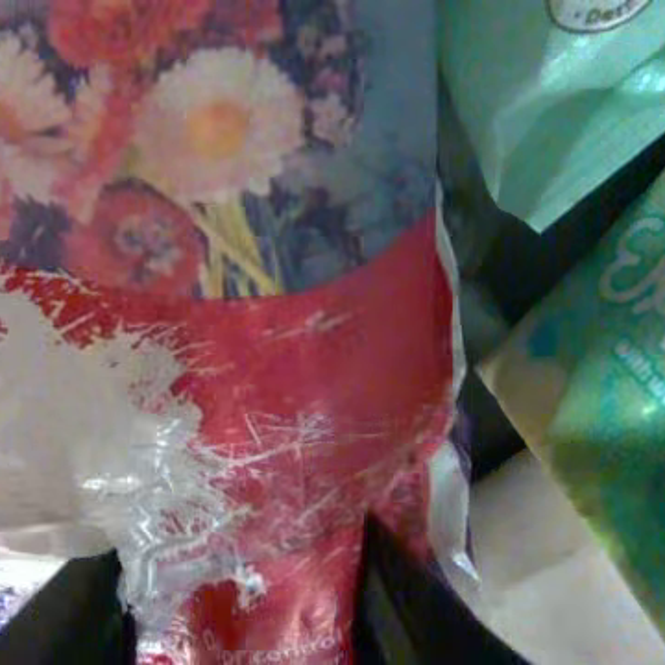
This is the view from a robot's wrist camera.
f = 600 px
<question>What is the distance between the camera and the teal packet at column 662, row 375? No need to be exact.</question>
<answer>3 inches</answer>
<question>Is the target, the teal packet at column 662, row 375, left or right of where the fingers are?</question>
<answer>Right</answer>
